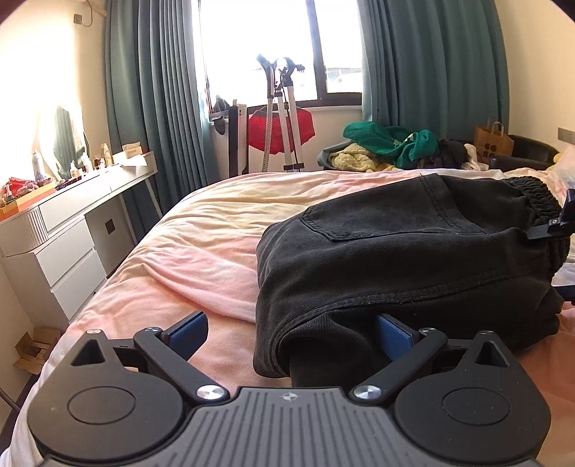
Given the white dresser seen at (68, 230) and the pink bedspread seen at (201, 237), return the one closer to the camera.
The pink bedspread.
Can you measure the white dresser seen at (68, 230) to the paper bag seen at (492, 139)?
2.499 m.
which one is more distant the spot at pixel (94, 336) or the spot at pixel (333, 24)
The spot at pixel (333, 24).
Which one is more distant from the lens: the spot at pixel (174, 226) or the spot at pixel (386, 77)?
The spot at pixel (386, 77).
What's the depth to the paper bag seen at (492, 139)?
1.339 m.
I need to know which of the spot at pixel (384, 131) and the spot at pixel (234, 194) is farther from the camera.
The spot at pixel (384, 131).
From this vantage point, how far off is the spot at pixel (297, 189)?
0.620 m.
What's the distance between the spot at pixel (174, 226) and the pink bedspread seen at (201, 237)?
0.099 m.
